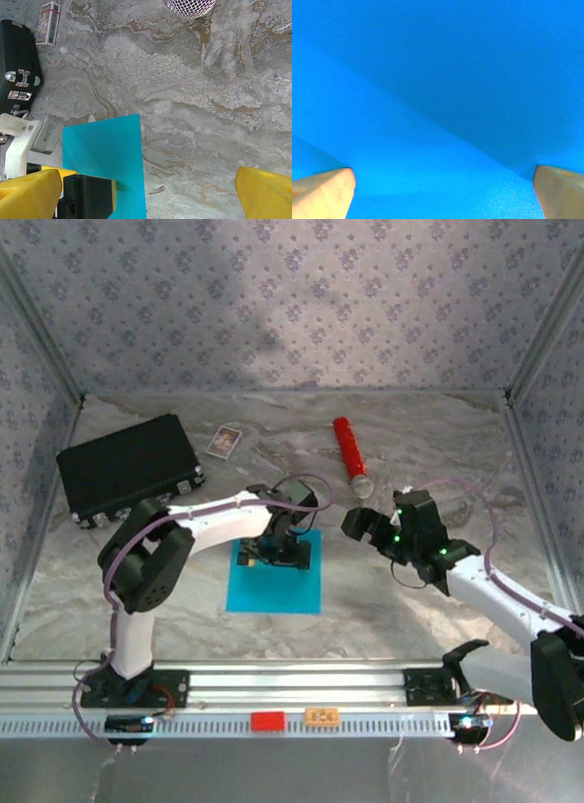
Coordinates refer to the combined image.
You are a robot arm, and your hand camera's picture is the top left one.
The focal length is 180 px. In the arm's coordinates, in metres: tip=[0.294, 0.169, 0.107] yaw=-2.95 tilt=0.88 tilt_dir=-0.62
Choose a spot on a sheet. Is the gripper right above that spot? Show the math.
Sheet: pixel (105, 146)
Where the gripper would land: (212, 158)
Gap right in the image ≈ -0.152 m
Gap up in the image ≈ 0.009 m
Image right, in the arm's axes = (cos(yaw), sin(yaw)) = (cos(-2.95), sin(-2.95)) = (-0.982, -0.190)
Image up, in the arm's axes = (-sin(yaw), cos(yaw)) = (0.190, -0.982)
Move = gap right × image right + gap up × image up = -0.152 × (-0.982, -0.190) + 0.009 × (0.190, -0.982) = (0.151, 0.020) m
Target = tip + move = (0.294, 0.169) + (0.151, 0.020) = (0.445, 0.189) m
Distance to move = √(0.151² + 0.020²) = 0.152 m
Lined up (within 0.02 m)? 0.152 ≥ 0.02, so no
